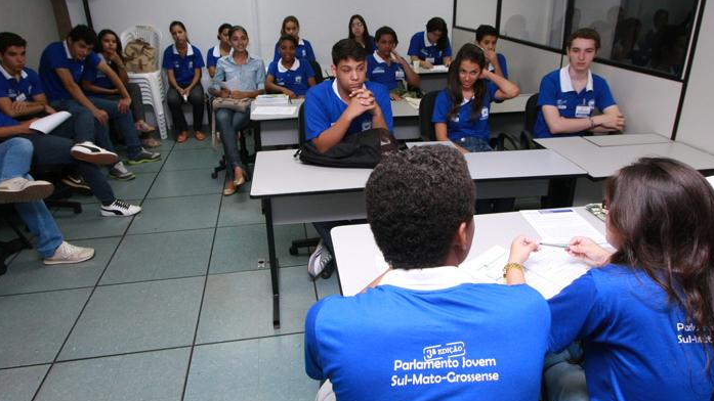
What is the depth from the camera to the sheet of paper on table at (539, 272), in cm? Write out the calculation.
Edges: (463, 267), (590, 268)
Real size parallel to the image plane ~ 38.4 cm
Size in the image = sqrt((590 - 463)**2 + (268 - 267)**2) = 127 px
Focal length ~ 470 px
Depth = focal length * real size / size in the image = 470 * 38.4 / 127 = 142.1 cm
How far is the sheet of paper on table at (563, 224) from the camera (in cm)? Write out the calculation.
Edges: (521, 211), (606, 243)
Real size parallel to the image plane ~ 34.2 cm
Size in the image = sqrt((606 - 521)**2 + (243 - 211)**2) = 91 px
Depth = focal length * real size / size in the image = 470 * 34.2 / 91 = 176.6 cm
